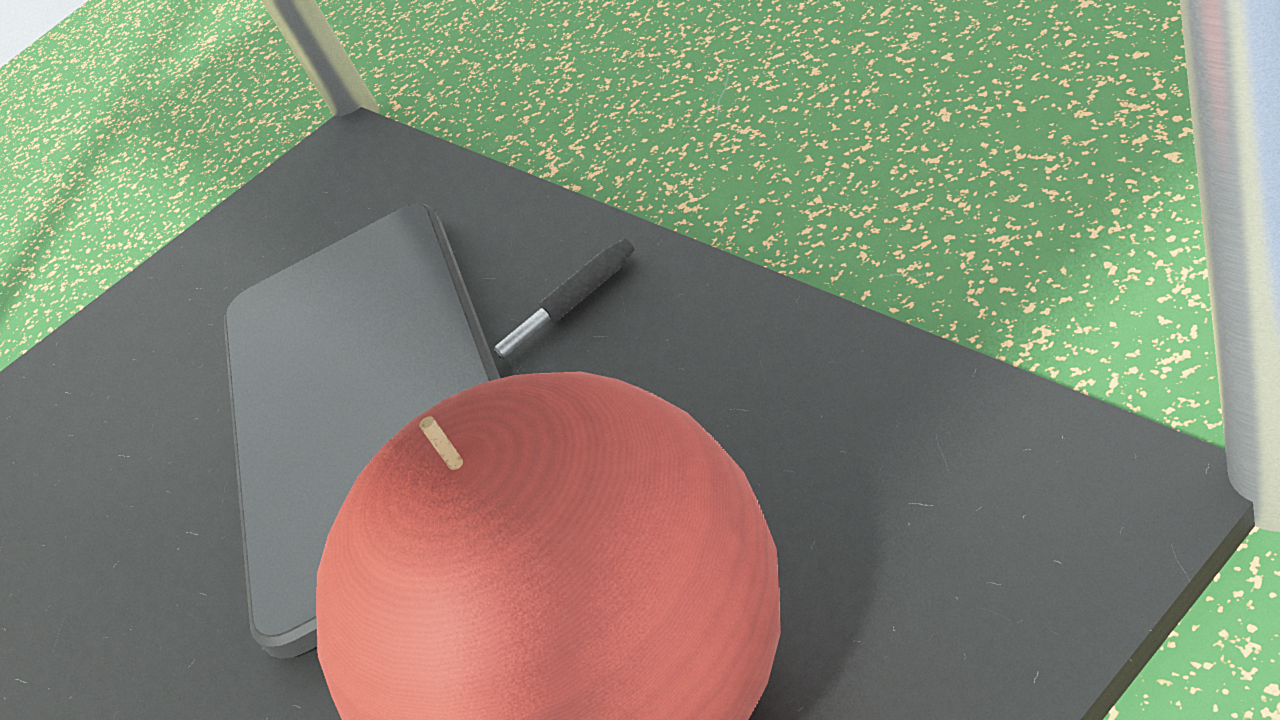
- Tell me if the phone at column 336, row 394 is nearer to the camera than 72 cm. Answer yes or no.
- yes
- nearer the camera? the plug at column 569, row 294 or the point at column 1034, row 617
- the point at column 1034, row 617
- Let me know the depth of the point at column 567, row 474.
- 19.8 cm
